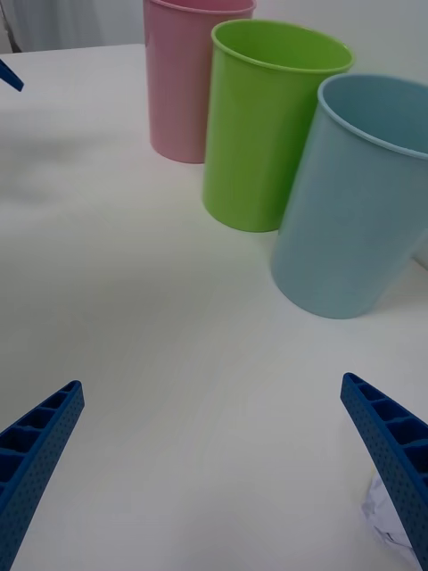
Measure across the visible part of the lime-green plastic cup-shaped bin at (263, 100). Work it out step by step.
True span: about 26.6 cm
Edge pixels: (272, 229), (284, 22)
Span in the image = sqrt((284 - 272)^2 + (229 - 22)^2) = 207 px
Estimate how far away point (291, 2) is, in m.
0.553
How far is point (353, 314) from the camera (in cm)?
42.8
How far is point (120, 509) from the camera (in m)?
0.285
